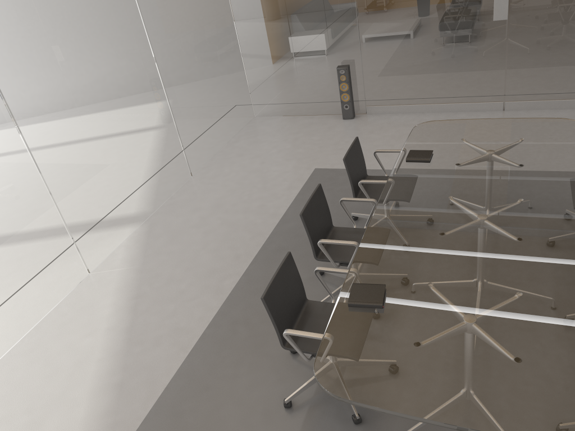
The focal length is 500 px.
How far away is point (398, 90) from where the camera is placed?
643 cm

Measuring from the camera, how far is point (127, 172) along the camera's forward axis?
16.5 feet

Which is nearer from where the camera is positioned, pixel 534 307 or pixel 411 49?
pixel 534 307

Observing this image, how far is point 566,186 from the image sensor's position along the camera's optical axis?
3.20 metres

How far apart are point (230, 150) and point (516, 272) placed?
14.9ft

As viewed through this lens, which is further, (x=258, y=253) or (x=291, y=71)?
(x=291, y=71)

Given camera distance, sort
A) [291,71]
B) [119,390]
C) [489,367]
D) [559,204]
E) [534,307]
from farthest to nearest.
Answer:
[291,71]
[119,390]
[559,204]
[534,307]
[489,367]

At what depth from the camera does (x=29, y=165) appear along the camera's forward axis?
4.00 m

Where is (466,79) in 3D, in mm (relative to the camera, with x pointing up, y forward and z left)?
(1648, 6052, -2181)

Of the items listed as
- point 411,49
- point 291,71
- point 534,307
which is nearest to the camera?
point 534,307

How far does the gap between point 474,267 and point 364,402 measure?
1.05 meters

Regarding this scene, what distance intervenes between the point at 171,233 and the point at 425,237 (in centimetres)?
283

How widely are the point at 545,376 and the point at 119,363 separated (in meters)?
2.77

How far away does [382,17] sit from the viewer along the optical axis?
601 cm

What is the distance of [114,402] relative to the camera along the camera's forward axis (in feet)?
10.8

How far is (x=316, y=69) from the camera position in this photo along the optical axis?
670cm

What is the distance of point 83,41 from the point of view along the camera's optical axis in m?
4.44

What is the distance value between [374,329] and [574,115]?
4.57 meters

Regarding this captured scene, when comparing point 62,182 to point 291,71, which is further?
point 291,71

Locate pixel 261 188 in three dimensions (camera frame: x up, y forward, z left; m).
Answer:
(0.29, 5.48, 0.28)

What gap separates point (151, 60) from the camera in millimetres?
5280

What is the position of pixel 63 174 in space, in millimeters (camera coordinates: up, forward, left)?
(358, 4317, 1940)

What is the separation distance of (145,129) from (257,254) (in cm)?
194
